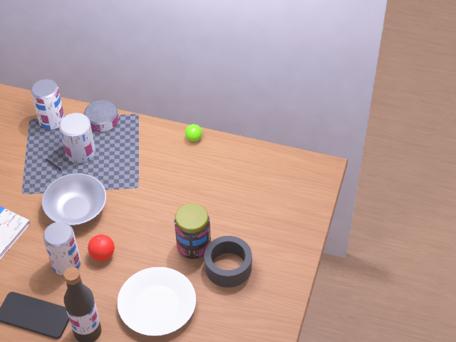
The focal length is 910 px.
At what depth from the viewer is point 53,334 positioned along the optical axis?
6.390 feet

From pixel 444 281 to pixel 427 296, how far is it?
8.9 cm

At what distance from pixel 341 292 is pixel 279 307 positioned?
1059mm

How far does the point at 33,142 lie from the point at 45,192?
0.201 meters

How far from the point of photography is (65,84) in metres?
2.810

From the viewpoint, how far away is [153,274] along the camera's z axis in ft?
6.657

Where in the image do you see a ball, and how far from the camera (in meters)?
(193, 132), 2.254 meters

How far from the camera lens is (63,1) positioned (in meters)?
2.530

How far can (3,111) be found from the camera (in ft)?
7.734

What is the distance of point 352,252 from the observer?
122.30 inches

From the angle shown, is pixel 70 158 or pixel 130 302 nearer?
pixel 130 302

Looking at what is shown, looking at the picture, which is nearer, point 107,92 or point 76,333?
point 76,333

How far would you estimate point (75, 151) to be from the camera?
7.237 ft

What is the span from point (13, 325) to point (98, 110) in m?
0.609

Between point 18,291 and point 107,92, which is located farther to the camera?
point 107,92

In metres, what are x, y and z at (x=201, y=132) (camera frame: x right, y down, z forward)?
(-0.065, -0.096, 2.271)

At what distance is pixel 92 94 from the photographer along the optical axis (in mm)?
2809

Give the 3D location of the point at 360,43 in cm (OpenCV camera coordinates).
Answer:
(33.6, -32.6, 232.9)
